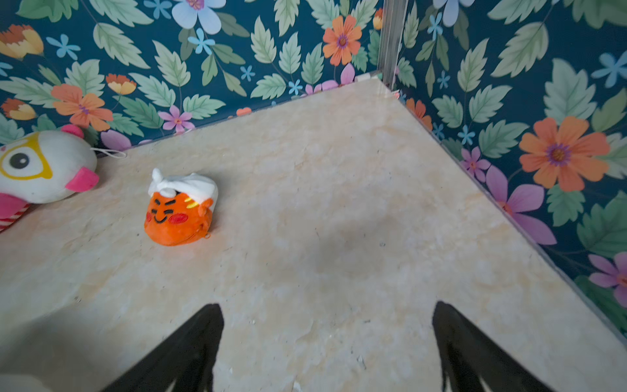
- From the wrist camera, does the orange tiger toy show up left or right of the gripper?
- Left.
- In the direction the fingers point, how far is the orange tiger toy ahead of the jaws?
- 183 mm.
